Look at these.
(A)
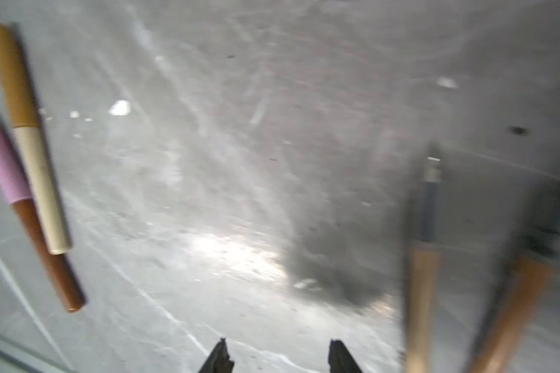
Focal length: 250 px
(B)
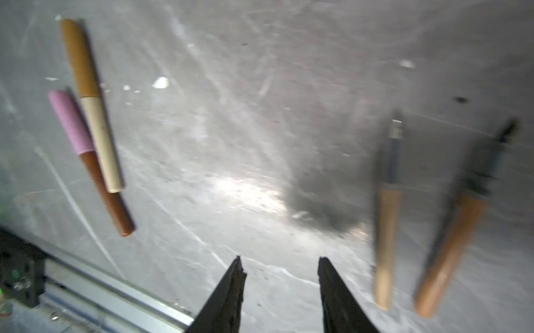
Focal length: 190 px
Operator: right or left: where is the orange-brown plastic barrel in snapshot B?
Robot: left
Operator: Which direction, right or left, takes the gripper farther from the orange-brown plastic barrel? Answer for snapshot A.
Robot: right
